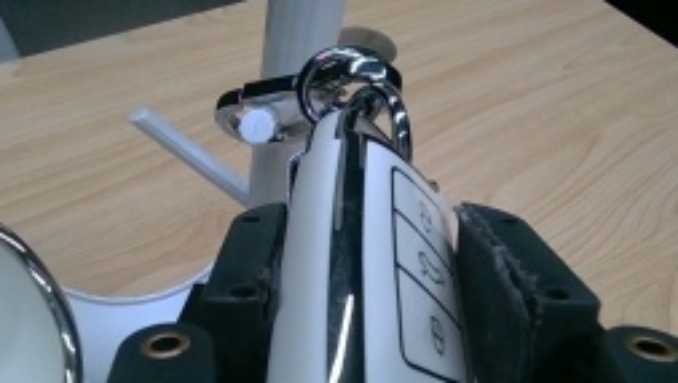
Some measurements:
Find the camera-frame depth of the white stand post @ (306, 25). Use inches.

Approx. 5.7 inches

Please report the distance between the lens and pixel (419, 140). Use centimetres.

Approx. 37.1 centimetres

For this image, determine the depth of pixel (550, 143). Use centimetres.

Approx. 39.0 centimetres

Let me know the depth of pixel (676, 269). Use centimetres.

Approx. 33.4 centimetres

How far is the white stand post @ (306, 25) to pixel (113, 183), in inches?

Approx. 8.0 inches

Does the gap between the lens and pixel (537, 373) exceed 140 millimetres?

No

